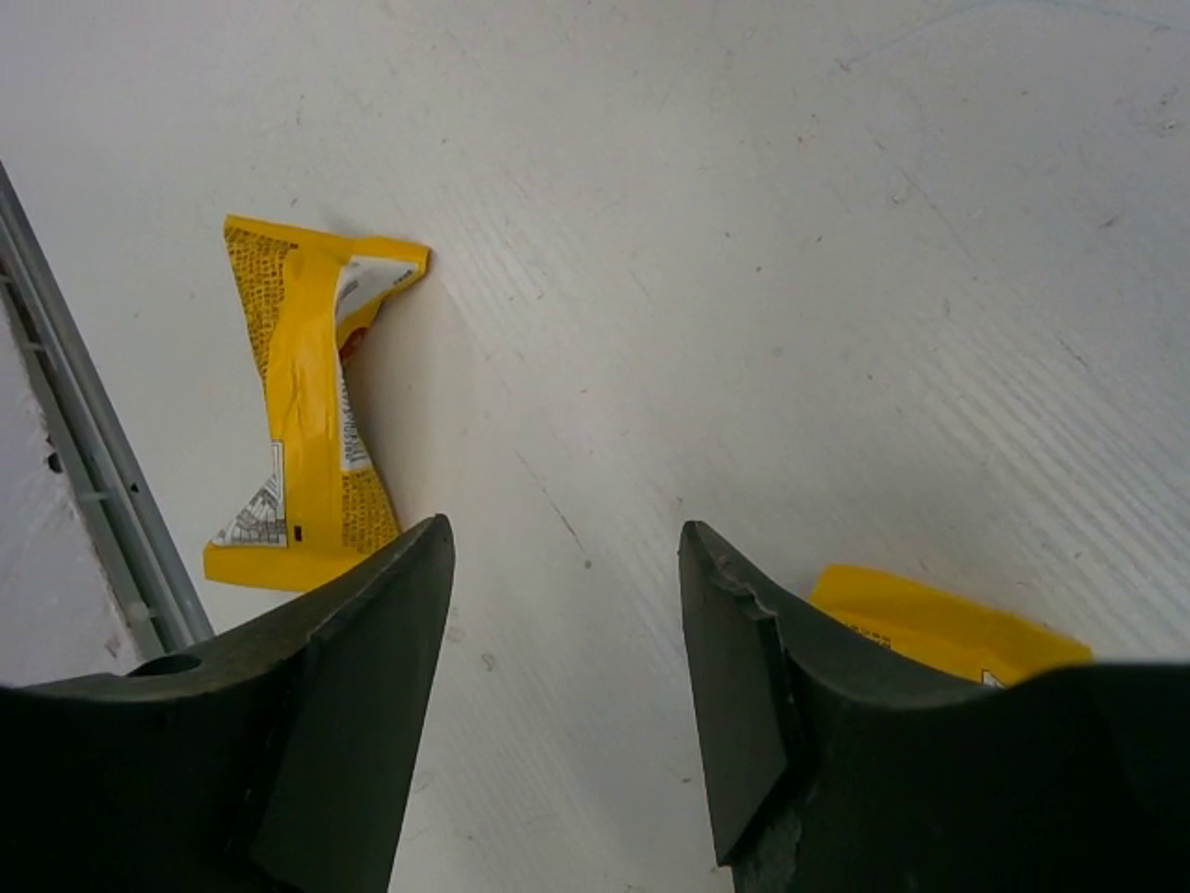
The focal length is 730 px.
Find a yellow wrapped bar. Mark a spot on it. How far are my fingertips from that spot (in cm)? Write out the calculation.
Where the fingertips would meet: at (564, 538), depth ≈ 14.9 cm
Yellow wrapped bar: at (307, 419), depth ≈ 21.7 cm
Ahead = object depth − fingertip depth = 21.7 − 14.9 = 6.8 cm
Right of the fingertips ≈ -8.0 cm
Down from the fingertips ≈ -2.8 cm
Distance = √(ahead² + right² + down²) = √(6.8² + (-8.0)² + (-2.8)²) = 10.9 cm
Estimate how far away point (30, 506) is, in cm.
34.5
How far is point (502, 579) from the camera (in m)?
0.233
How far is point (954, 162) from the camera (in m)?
0.181
